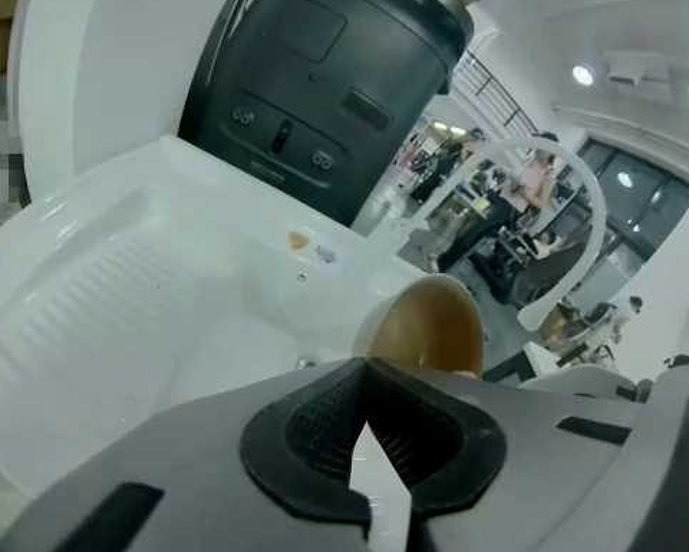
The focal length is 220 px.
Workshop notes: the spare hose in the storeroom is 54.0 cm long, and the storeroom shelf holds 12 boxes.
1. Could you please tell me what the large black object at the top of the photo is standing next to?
A white sink
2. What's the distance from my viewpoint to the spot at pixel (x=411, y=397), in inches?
roughly 3.0 inches
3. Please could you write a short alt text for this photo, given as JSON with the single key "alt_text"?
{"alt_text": "A gripper near a tan bowl at a white sink, with people in a bright indoor space behind"}
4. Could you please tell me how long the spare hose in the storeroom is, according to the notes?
54.0 cm
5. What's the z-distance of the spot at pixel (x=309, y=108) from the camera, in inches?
roughly 16.2 inches
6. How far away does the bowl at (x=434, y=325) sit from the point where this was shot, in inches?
roughly 6.0 inches
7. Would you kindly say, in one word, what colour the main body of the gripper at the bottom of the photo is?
Grey
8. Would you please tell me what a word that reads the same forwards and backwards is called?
A palindrome
